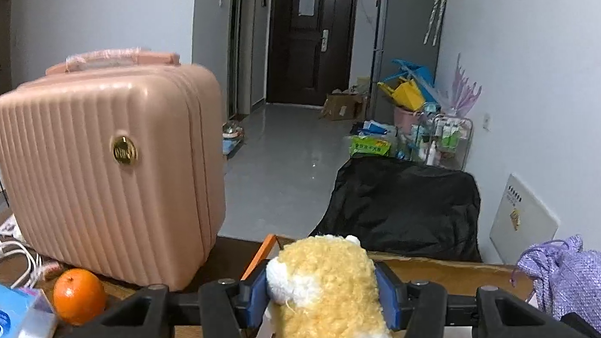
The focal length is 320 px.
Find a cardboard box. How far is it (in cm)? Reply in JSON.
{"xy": [341, 106], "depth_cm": 401.1}
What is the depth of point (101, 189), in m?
0.26
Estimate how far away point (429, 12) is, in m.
2.37
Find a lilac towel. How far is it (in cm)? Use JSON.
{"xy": [572, 278], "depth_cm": 14.8}
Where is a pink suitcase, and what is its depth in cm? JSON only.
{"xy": [110, 156], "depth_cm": 24.0}
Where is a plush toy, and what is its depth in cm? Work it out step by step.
Pixel: (322, 280)
Opposite edges: (273, 308), (378, 299)
Size in the image = sqrt((378 - 273)^2 + (308 - 299)^2) = 105 px
Real size ≈ 4.1 cm
Distance from the camera = focal length * real size / size in the image = 320 * 4.1 / 105 = 12.5 cm
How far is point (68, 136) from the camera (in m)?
0.23
